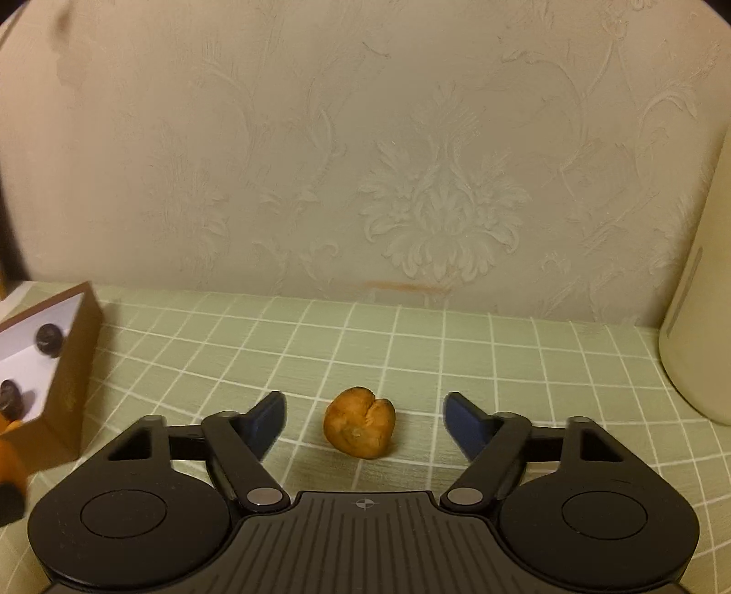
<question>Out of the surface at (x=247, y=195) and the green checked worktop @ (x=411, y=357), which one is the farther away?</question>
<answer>the surface at (x=247, y=195)</answer>
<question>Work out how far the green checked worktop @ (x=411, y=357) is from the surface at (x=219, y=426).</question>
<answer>171 millimetres</answer>
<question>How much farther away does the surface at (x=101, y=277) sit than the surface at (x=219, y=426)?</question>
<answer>309 millimetres</answer>
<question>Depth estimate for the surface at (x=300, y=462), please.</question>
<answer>178 millimetres</answer>
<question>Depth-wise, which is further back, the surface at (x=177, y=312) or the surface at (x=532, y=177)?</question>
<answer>the surface at (x=177, y=312)</answer>
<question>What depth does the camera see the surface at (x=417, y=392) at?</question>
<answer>215 millimetres</answer>
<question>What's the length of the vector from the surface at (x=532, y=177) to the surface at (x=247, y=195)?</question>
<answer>244 millimetres</answer>
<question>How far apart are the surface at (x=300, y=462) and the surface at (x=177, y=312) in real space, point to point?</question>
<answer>216 millimetres</answer>
